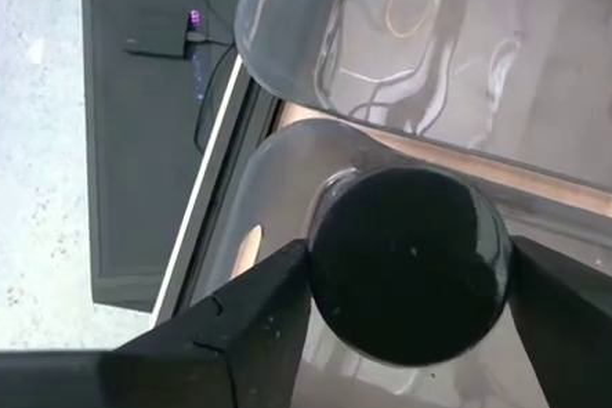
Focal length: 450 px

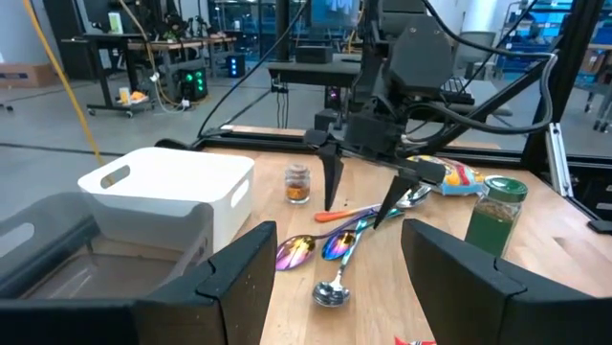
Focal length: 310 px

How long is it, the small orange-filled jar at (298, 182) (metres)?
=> About 0.062 metres.
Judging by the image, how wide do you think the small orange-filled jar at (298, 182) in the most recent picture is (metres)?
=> About 0.038 metres.
